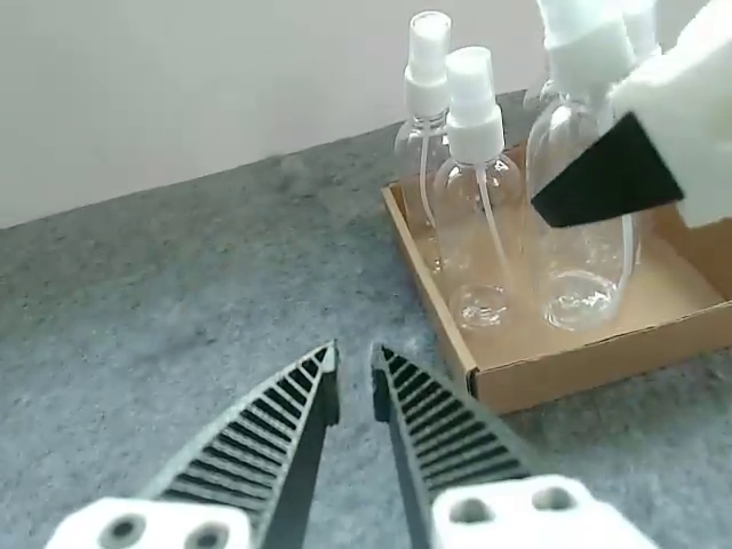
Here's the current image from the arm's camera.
Compare the depth of the spot at (644, 423) and the spot at (207, 271). Which is farther?

the spot at (207, 271)

I'd like to know the distance between the spot at (644, 423) and the spot at (724, 230). Round it.

roughly 11 cm

Now find how far the spot at (615, 444) is from the spot at (383, 436). Round it.

roughly 10 cm

If I'm looking through this camera, how far away is the spot at (383, 436)? Round it.

roughly 25 cm

Tell me the distance from the viewpoint to the spot at (724, 230). Round it.

roughly 26 cm

Kindly provide the distance between the spot at (315, 269) and the spot at (207, 271). Round it.

roughly 8 cm

In this picture, how far from the camera is the spot at (615, 444)? Round it.

roughly 22 cm

